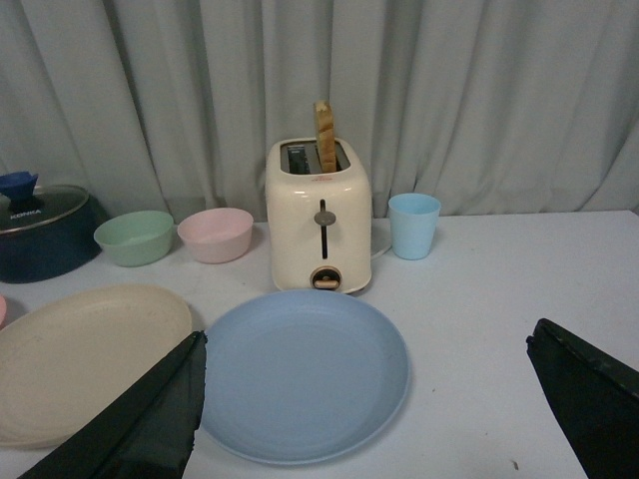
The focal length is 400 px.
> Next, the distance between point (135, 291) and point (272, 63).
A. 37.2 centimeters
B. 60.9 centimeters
A
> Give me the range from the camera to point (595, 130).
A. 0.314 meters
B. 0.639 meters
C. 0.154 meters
B
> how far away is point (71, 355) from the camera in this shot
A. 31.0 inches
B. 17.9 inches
B
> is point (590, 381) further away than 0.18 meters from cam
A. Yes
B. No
B
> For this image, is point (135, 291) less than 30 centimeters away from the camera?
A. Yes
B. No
B
